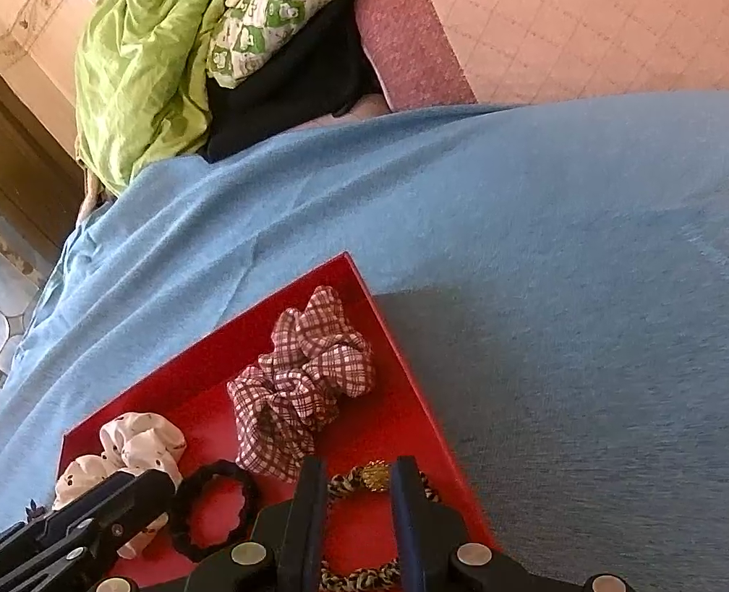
Question: I need to know: is the point at (602, 22) over 200 mm from the camera? Yes or no?
Answer: Yes.

Question: Can you tell how far the point at (572, 43) is from the camera?
Answer: 319 mm.

Question: Who's farther from the camera here, the point at (503, 361) or the point at (557, 488)?
Answer: The point at (503, 361).

Question: I want to know how far the point at (647, 317) is from the camera.
Answer: 171 mm.

Question: Give me the range from the camera to the point at (315, 303).
Answer: 217 mm.

Question: Work out how far the point at (383, 520) is from the camera's viewpoint.
Answer: 160 mm.

Question: How far is the point at (557, 488) away from the point at (503, 361)?
Answer: 66 mm.

